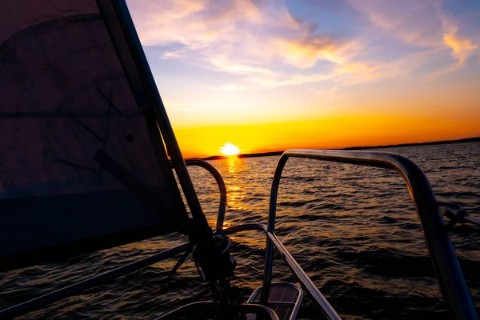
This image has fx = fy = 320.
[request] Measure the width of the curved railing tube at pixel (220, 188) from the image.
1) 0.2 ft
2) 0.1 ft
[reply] 2) 0.1 ft
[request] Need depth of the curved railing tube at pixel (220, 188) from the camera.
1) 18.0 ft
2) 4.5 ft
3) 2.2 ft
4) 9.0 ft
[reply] 2) 4.5 ft
